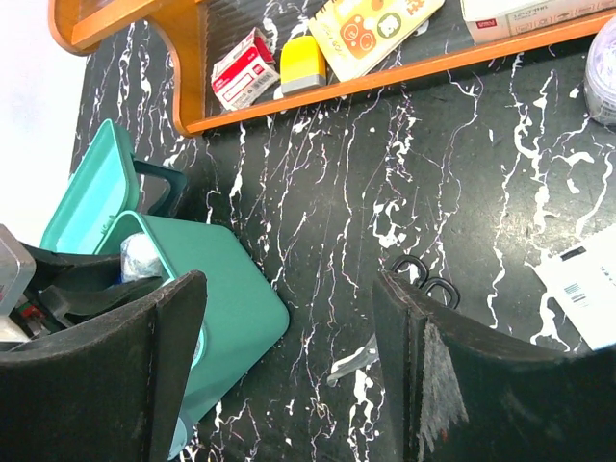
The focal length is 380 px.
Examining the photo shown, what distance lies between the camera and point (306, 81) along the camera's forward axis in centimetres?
36.3

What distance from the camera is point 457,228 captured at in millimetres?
306

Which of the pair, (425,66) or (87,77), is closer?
(425,66)

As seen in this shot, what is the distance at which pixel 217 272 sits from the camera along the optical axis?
1.131 ft

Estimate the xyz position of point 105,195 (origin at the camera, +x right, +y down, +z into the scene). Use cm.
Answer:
(-24.4, -4.7, 45.2)

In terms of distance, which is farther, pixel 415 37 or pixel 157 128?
pixel 157 128

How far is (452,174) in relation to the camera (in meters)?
0.31

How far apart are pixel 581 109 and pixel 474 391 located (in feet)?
0.94

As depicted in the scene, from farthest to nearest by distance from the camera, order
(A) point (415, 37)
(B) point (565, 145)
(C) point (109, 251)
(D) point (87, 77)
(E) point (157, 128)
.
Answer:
(D) point (87, 77), (E) point (157, 128), (C) point (109, 251), (A) point (415, 37), (B) point (565, 145)

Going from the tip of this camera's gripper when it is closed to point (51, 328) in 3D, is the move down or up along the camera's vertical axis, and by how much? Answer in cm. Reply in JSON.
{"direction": "down", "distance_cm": 4.5}

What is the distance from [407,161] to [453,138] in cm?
4.2

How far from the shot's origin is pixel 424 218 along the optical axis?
1.050 feet

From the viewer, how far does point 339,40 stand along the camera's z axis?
1.160 feet

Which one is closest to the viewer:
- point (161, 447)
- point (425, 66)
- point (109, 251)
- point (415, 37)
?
point (161, 447)

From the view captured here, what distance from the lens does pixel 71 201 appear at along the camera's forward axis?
19.00 inches

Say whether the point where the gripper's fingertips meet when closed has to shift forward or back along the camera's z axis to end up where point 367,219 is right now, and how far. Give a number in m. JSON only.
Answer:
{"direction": "forward", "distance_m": 0.198}

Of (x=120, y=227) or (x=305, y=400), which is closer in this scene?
(x=120, y=227)

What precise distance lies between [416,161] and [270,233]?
0.17 m

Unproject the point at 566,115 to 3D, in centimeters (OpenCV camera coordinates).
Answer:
(18.7, -8.6, 27.1)

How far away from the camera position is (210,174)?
457mm

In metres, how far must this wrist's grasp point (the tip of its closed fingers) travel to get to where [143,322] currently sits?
0.07

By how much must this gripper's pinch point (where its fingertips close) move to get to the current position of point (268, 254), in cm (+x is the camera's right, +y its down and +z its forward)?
(-3.5, 0.5, 25.5)

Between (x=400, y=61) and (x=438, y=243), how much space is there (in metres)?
0.17

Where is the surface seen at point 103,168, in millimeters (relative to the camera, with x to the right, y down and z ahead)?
(-254, -81, 466)

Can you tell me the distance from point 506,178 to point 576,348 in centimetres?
13.0

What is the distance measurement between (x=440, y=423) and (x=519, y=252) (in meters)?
0.24

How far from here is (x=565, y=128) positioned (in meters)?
0.27
